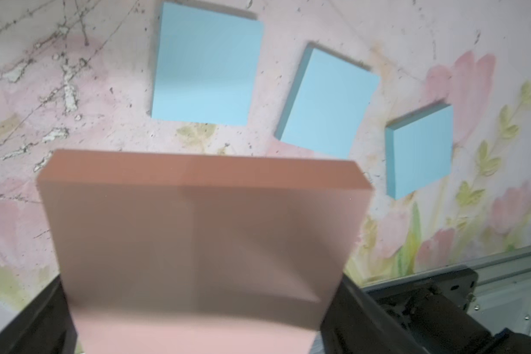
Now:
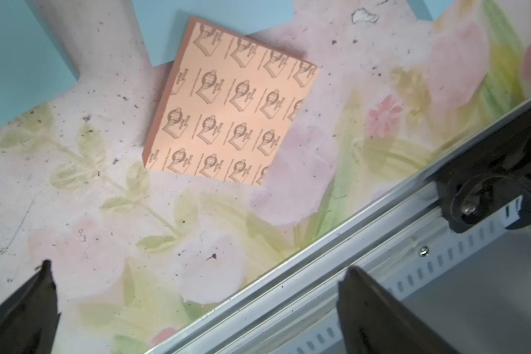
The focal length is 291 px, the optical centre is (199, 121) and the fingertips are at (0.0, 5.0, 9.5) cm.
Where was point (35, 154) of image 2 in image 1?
[189, 147]
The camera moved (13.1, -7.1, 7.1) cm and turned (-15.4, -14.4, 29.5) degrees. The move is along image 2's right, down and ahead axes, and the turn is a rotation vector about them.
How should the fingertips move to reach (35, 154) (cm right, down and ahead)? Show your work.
Match in image 1: (189, 147)
Lens distortion: small
Without the rotation = (189, 147) rotated by (15.4, 14.4, -29.5) degrees = (255, 53)
Shift in x = 255 − 35 = 220 px
Pixels from centre = 255 − 199 = 56 px
Depth = (focal length × move right − pixels from centre × move ahead) / shift = (291 × 13.1 − 56 × 7.1) / 220 = (3812.1 − 397.6) / 220 = 3414.5 / 220 = 15.5 cm
Right of the camera = (x − centre x) × depth / focal length = (35 − 199) × 15.5 / 291 = -8.7 cm
Down from the camera = (y − centre y) × depth / focal length = (154 − 121) × 15.5 / 291 = 1.8 cm
Offset = (right, down, depth) − fingertips = (-8.7, 1.8, 15.5) − (0.0, 5.0, 9.5) = (-8.7, -3.2, 6.0) cm
If I closed now, would that point be between the fingertips? no
